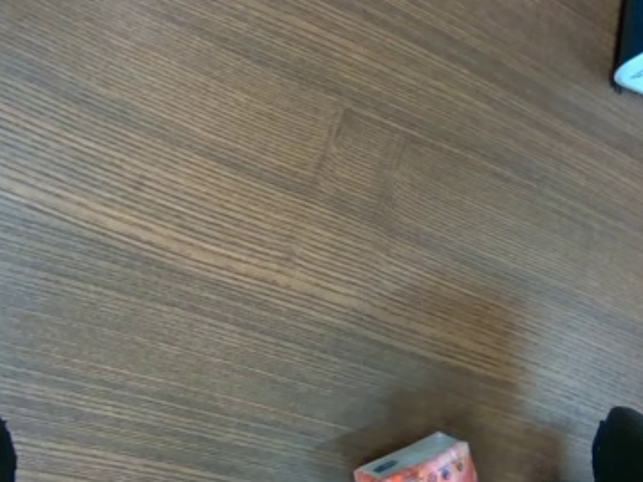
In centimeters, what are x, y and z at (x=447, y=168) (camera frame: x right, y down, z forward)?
(6.6, -3.8, 31.2)

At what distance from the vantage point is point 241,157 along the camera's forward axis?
272mm

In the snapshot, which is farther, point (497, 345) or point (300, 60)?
point (497, 345)

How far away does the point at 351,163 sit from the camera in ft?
0.958

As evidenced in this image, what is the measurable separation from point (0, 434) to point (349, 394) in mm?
212

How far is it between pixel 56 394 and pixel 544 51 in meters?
0.310

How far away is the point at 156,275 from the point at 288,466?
0.109 meters

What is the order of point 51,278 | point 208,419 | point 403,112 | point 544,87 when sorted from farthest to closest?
1. point 544,87
2. point 403,112
3. point 208,419
4. point 51,278

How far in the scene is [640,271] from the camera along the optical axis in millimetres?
361

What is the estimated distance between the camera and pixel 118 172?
25.2 centimetres

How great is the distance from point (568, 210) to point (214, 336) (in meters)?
0.214

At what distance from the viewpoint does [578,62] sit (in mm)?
347

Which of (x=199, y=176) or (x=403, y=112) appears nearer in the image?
(x=199, y=176)

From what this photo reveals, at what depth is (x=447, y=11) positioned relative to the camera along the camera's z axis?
12.37 inches

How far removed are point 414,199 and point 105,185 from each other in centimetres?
15.1

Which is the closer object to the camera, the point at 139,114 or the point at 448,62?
the point at 139,114

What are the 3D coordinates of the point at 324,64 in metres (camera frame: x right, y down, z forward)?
(0.001, -0.087, 0.288)

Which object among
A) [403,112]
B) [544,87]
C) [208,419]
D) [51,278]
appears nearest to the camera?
[51,278]

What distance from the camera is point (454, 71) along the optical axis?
31.5 cm

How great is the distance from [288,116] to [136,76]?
7.1cm

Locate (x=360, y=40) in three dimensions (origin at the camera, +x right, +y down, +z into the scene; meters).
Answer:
(0.019, -0.101, 0.295)

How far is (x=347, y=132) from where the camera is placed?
0.291 meters

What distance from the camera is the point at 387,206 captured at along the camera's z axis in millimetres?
299
